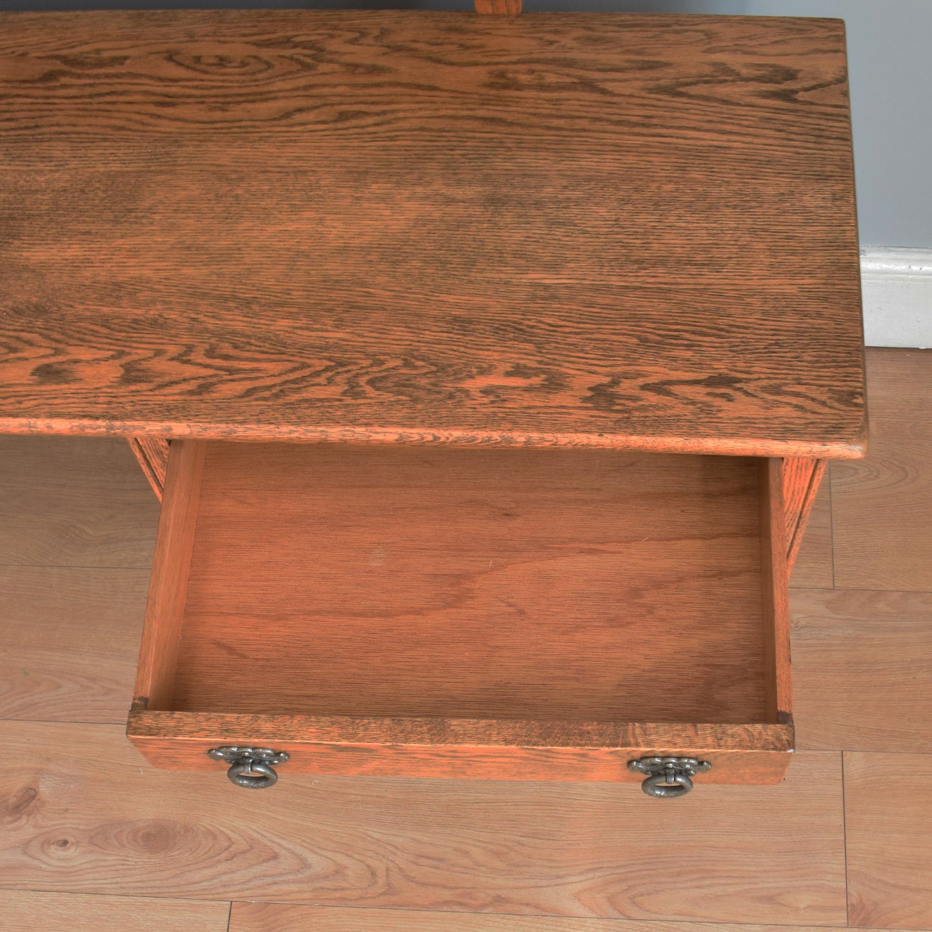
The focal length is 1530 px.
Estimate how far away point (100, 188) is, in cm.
134.1
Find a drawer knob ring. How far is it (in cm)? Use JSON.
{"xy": [668, 774], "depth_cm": 128.1}
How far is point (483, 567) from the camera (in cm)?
144.1
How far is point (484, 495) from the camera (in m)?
1.481
